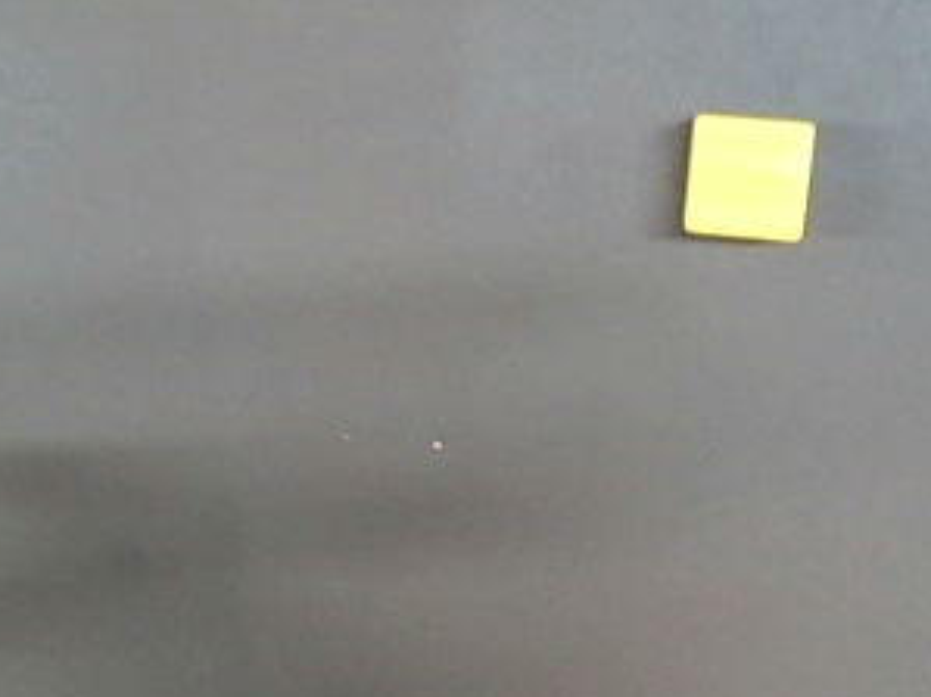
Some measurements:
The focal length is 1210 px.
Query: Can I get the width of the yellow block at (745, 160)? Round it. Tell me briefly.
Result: Looks like 5 cm.
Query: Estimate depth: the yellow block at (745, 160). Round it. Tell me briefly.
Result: Looks like 50 cm.
